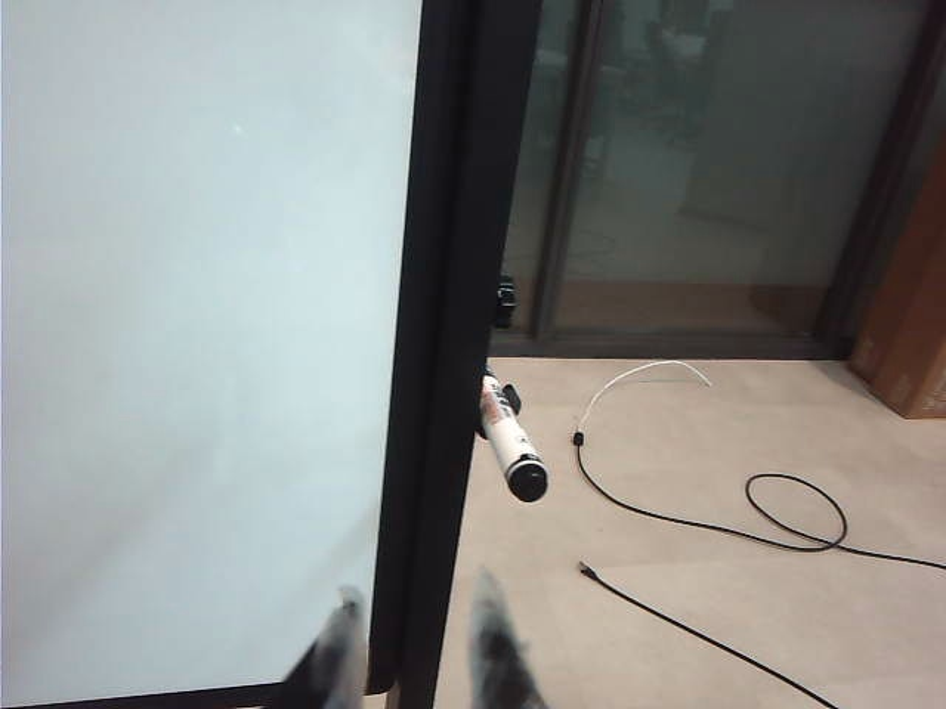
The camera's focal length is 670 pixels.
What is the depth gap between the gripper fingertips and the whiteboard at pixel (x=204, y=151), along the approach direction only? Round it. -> 0.16 m
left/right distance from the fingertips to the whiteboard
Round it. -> left: 0.09 m
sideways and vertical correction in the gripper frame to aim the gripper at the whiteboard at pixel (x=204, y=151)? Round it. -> left: 0.09 m, then up: 0.02 m
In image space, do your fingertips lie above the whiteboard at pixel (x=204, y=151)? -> no
